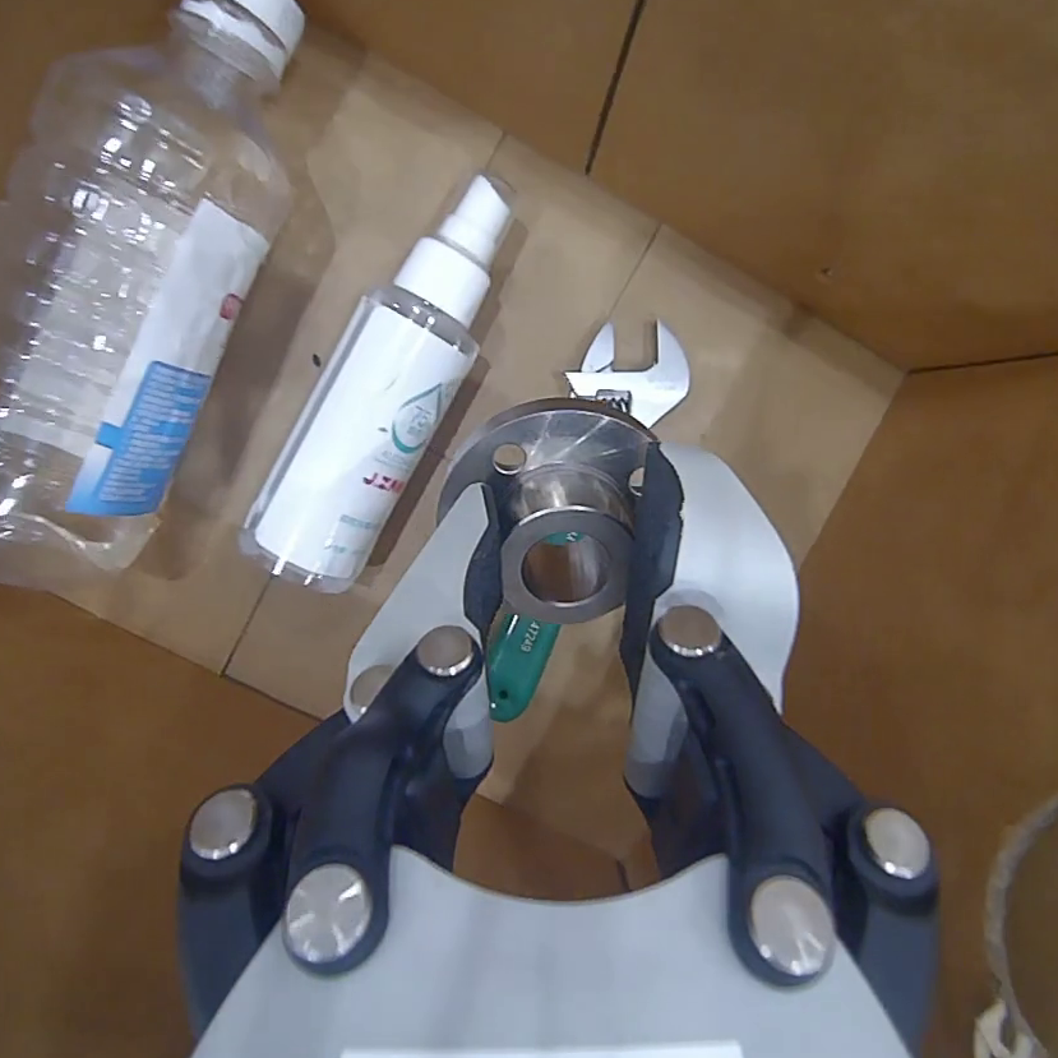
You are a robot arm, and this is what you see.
**Would you say the white spray bottle is wider than 2.3 cm? Write 1 for yes and 0 for no.**
1

**Give me a length estimate for the white spray bottle. Tell me briefly.**
About 13.6 cm, I think.

**ok so the metal flanged fitting and the adjustable wrench, which one is further away from the camera in this shot
Tell me briefly.**
It's the adjustable wrench.

